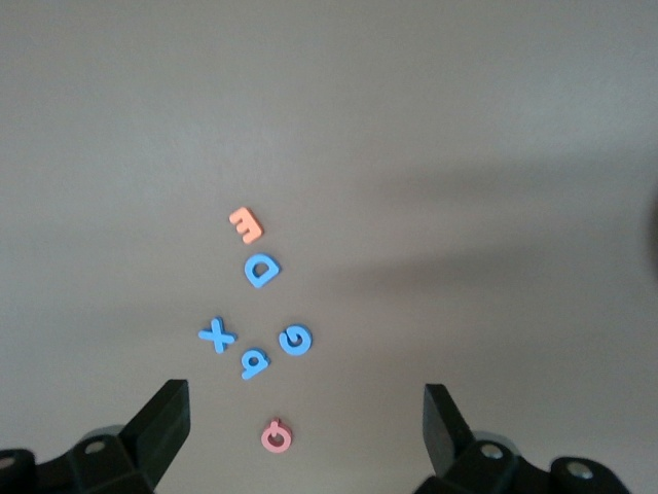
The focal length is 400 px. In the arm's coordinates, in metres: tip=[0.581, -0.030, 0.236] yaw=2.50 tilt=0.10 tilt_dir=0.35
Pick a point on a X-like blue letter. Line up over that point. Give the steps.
X-like blue letter: at (216, 334)
Going straight down, the gripper lands at: (335, 271)
Offset right in the image ≈ -0.126 m
Offset up in the image ≈ -0.065 m
Image right, in the arm's axes = (cos(yaw), sin(yaw)) = (cos(2.50), sin(2.50)) = (-0.801, 0.598)
Image up, in the arm's axes = (-sin(yaw), cos(yaw)) = (-0.598, -0.801)
Move = offset right × image right + offset up × image up = -0.126 × (-0.801, 0.598) + (-0.065) × (-0.598, -0.801) = (0.140, -0.023) m
Target = tip + move = (0.581, -0.030) + (0.140, -0.023) = (0.721, -0.053) m
Length of the move = √(0.140² + (-0.023)²) = 0.142 m
Lined up before the move (within 0.02 m)? 0.142 ≥ 0.02, so no
